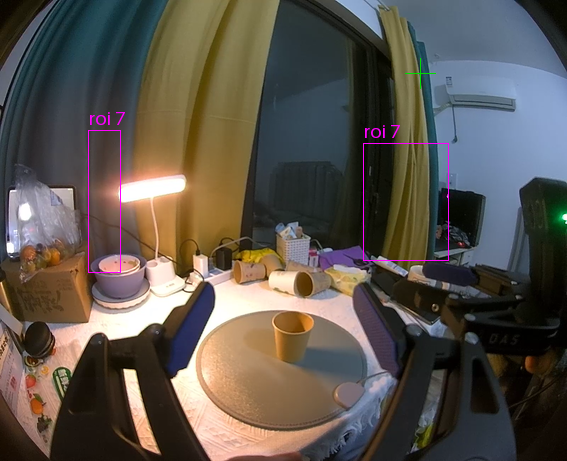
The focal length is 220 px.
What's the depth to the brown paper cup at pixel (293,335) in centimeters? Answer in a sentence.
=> In this image, the depth of the brown paper cup at pixel (293,335) is roughly 31.4 cm.
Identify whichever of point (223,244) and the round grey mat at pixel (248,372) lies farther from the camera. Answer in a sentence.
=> For point (223,244) versus the round grey mat at pixel (248,372), the deeper object is point (223,244).
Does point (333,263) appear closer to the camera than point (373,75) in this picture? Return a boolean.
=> true
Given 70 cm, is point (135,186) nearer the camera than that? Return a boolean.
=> true
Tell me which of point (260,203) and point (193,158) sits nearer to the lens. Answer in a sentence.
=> Looking at point (260,203) and point (193,158), the camera sits closer to point (193,158).
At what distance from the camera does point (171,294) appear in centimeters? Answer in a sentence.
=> In camera coordinates, point (171,294) has a depth of 52.4 cm.
